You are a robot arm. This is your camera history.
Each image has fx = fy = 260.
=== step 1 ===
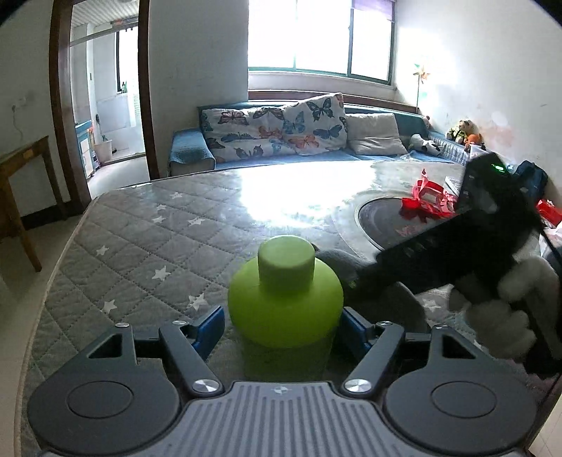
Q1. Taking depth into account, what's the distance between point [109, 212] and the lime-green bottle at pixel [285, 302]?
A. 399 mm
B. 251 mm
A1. A. 399 mm

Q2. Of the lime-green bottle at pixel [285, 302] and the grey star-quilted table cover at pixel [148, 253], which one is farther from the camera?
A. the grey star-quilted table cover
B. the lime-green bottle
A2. A. the grey star-quilted table cover

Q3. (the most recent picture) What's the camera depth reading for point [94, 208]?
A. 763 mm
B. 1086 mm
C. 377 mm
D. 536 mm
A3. C. 377 mm

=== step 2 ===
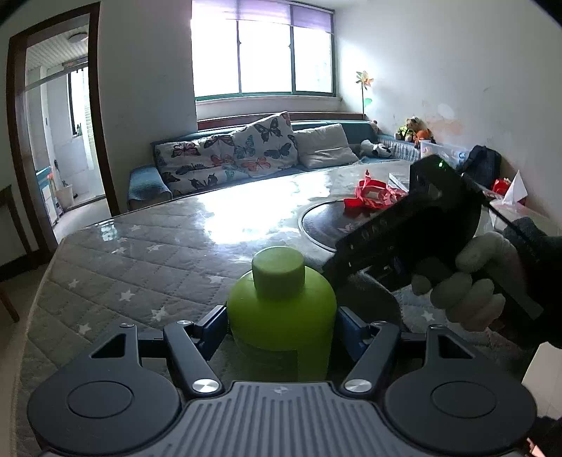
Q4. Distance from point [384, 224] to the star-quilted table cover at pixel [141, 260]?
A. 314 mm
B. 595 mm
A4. A. 314 mm

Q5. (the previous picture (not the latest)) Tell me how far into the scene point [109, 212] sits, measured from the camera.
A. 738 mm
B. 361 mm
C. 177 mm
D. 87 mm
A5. B. 361 mm

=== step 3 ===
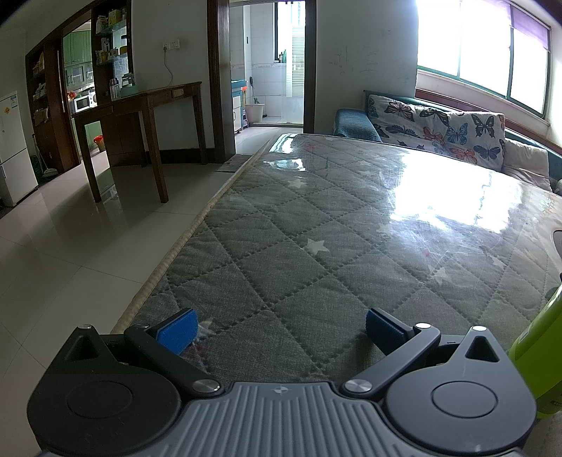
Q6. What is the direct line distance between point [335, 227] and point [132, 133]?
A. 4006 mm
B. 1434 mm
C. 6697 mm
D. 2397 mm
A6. D. 2397 mm

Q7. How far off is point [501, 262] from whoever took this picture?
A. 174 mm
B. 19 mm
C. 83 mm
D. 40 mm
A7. A. 174 mm

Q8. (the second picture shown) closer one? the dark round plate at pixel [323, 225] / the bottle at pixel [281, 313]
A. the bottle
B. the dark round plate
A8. A. the bottle

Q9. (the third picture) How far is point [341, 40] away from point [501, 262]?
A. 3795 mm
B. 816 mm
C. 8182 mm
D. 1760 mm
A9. D. 1760 mm

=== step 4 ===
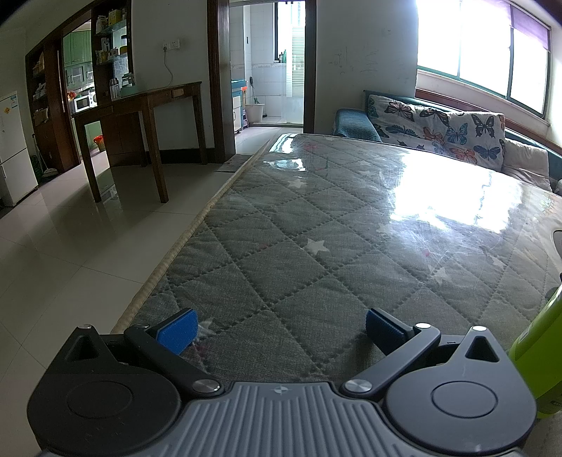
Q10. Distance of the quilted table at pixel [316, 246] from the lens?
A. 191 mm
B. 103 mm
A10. A. 191 mm

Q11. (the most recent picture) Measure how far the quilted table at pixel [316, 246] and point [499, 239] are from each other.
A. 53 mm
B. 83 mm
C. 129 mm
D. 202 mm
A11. D. 202 mm

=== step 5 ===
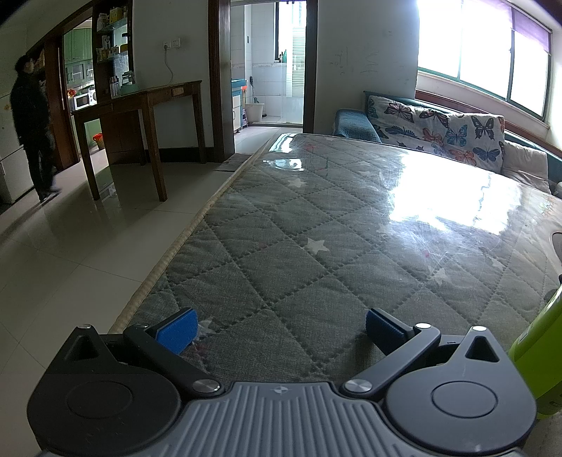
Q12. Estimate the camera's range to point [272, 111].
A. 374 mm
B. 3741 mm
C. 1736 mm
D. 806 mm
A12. B. 3741 mm

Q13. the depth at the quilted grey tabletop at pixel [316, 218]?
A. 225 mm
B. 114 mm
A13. A. 225 mm

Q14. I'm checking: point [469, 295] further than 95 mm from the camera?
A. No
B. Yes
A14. B. Yes

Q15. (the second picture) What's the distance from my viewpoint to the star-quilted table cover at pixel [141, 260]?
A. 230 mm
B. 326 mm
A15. B. 326 mm

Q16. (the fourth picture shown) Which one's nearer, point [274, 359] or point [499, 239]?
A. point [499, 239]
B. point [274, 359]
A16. B. point [274, 359]

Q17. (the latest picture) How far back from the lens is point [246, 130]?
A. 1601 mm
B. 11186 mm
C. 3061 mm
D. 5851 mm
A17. C. 3061 mm

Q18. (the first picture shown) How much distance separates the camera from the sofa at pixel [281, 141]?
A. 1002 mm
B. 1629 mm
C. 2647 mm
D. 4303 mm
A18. B. 1629 mm

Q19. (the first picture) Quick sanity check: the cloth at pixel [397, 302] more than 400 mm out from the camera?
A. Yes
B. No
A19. B. No

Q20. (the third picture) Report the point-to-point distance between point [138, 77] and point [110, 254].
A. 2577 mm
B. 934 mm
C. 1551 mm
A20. C. 1551 mm

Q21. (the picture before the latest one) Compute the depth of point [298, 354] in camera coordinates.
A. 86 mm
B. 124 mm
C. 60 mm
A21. B. 124 mm

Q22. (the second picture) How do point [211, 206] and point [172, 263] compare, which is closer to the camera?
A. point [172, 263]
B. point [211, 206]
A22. A. point [172, 263]

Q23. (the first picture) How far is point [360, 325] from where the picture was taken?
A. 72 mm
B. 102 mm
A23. B. 102 mm

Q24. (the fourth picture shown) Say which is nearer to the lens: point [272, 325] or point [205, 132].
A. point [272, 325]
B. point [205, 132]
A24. A. point [272, 325]

